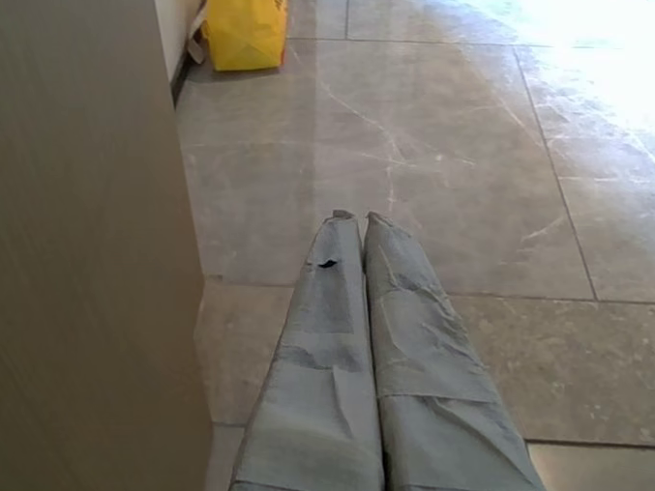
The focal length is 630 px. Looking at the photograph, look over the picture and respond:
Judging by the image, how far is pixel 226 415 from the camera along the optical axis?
0.83 metres

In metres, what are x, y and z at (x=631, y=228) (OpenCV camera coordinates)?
(0.532, -0.029, 1.129)

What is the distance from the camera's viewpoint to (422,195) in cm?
117.9

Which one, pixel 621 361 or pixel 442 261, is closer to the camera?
pixel 621 361

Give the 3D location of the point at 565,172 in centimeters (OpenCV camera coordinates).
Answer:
(45.7, -14.0, 123.8)

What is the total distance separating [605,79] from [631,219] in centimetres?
49.4

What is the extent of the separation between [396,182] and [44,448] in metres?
0.95

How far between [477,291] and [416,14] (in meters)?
0.98

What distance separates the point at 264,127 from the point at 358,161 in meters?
0.22

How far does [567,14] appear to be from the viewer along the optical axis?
1.74 m

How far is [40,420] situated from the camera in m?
0.33

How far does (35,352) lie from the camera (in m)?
0.32

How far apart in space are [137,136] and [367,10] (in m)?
1.40

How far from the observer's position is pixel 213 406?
2.767 ft

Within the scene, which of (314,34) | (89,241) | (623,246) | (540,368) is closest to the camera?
(89,241)

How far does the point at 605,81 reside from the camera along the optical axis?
1485 mm

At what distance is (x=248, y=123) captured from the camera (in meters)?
1.33

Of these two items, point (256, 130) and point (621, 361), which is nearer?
point (621, 361)

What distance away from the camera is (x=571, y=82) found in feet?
4.86

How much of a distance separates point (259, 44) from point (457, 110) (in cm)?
46.1

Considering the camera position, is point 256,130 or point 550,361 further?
point 256,130

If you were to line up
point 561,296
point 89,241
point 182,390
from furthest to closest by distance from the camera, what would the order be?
point 561,296, point 182,390, point 89,241

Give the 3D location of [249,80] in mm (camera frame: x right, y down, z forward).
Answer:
(-184, -379, 1454)
